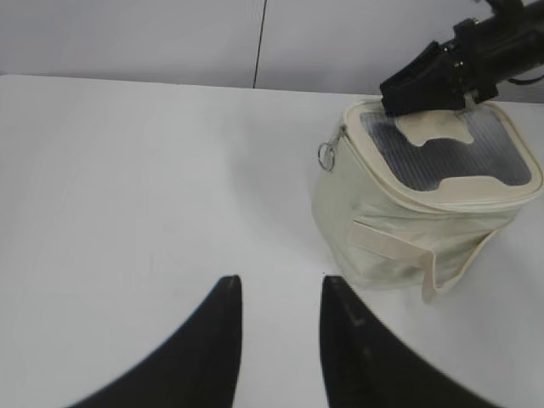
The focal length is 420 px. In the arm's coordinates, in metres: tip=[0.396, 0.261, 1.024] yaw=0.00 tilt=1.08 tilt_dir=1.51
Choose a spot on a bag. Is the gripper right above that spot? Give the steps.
Bag: at (409, 212)
Going straight down, the gripper lands: below the image
Offset right in the image ~ 0.133 m
Offset up in the image ~ 0.171 m
Image right, in the arm's axes = (cos(yaw), sin(yaw)) = (cos(0.00), sin(0.00)) = (1.000, 0.000)
Image up, in the arm's axes = (-sin(yaw), cos(yaw)) = (0.000, 1.000)
Move = offset right * image right + offset up * image up = 0.133 * (1.000, 0.000) + 0.171 * (0.000, 1.000) = (0.133, 0.171) m
Goal = tip + move = (0.396, 0.261) + (0.133, 0.171) = (0.529, 0.432) m
Distance to move = sqrt(0.133**2 + 0.171**2) = 0.217 m
Lined up (within 0.02 m)? 0.217 >= 0.02, so no
